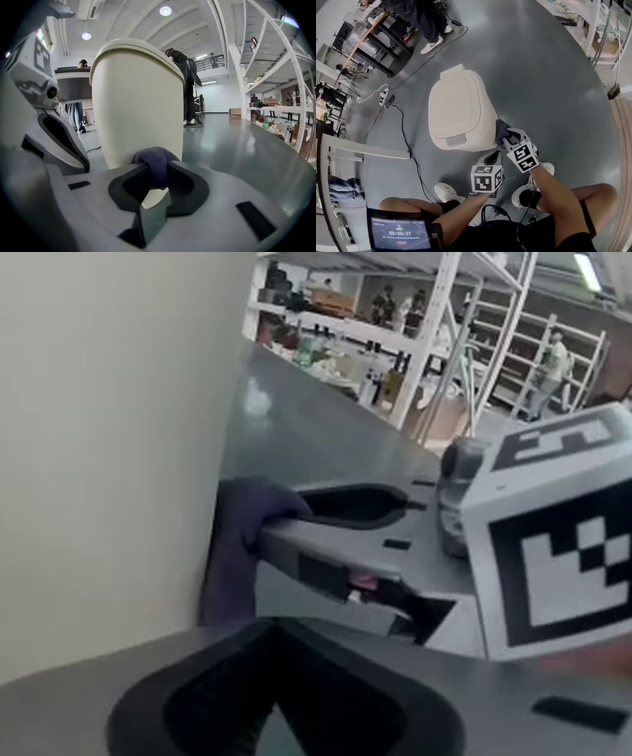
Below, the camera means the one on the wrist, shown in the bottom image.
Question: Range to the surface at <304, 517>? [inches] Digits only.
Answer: 6.4

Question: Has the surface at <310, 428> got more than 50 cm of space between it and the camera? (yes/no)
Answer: yes

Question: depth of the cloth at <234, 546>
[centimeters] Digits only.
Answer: 15.3

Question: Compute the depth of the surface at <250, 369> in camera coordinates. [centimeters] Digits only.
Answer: 130.6

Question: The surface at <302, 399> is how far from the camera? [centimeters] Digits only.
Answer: 108.8

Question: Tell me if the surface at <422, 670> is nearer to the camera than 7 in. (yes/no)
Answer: yes

